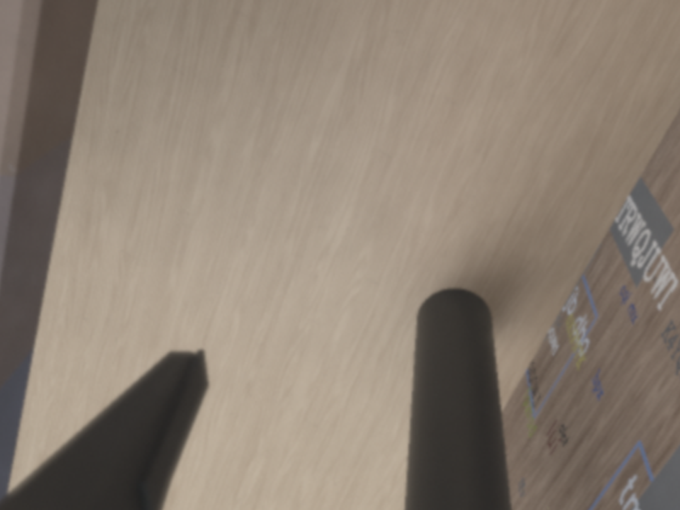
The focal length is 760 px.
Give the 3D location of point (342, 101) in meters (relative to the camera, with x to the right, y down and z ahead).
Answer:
(0.004, -0.157, 0.796)

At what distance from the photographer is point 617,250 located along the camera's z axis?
77.2 centimetres

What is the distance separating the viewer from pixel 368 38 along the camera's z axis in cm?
76.5

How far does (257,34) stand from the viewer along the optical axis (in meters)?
0.778

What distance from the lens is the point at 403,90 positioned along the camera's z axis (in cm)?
78.3

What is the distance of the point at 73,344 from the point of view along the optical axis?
0.973 metres

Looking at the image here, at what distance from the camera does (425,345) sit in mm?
791

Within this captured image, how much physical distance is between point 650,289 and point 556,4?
0.941 feet

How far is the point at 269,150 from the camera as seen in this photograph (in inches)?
32.65

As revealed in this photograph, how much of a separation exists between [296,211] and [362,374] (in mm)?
228

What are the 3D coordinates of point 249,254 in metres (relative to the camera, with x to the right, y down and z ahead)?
(-0.103, 0.000, 0.888)

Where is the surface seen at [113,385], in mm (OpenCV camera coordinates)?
(-288, 167, 995)

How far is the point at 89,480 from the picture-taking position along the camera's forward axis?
0.087 meters

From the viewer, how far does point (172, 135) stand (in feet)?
2.742
